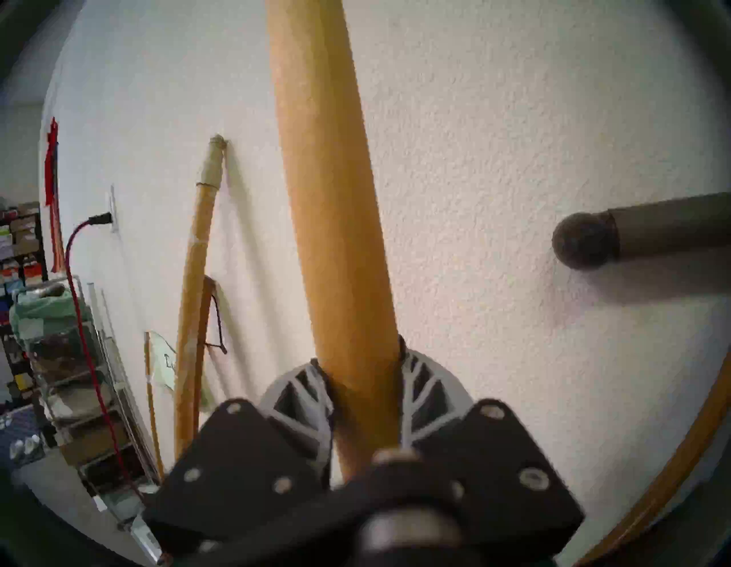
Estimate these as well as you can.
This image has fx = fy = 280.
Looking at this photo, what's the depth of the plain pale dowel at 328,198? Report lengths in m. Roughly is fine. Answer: 0.09 metres
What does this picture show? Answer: A black and grey gripper is holding a thick wooden pole in front of a textured white wall, with other poles and a cluttered shelf around it.
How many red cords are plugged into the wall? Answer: Just one
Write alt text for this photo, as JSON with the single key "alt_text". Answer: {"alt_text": "Wrist camera view of a robotic gripper closed around a wooden pole beside a white wall, with more poles and shelving in the background"}
